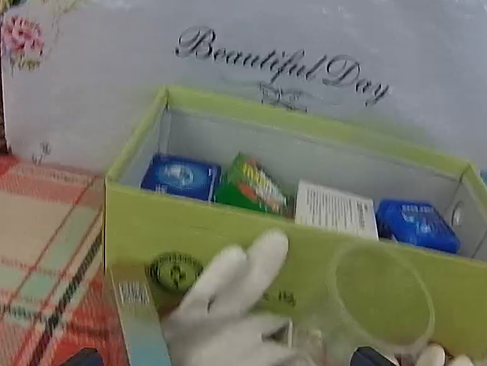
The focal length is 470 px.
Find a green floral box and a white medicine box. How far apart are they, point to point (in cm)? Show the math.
Green floral box: at (255, 191), depth ≈ 34.3 cm
White medicine box: at (336, 211), depth ≈ 35.6 cm
Offset in the image plane ≈ 6.5 cm
Depth offset = 35.6 - 34.3 = 1.3 cm
Distance = √(offset in the image plane² + depth offset²) = √(6.5² + 1.3²) = 6.6 cm
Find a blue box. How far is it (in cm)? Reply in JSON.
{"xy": [180, 178], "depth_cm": 35.5}
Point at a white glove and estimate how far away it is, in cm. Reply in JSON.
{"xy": [245, 342], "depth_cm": 25.1}
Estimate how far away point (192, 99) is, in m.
0.370
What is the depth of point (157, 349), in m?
0.227
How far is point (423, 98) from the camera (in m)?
0.352
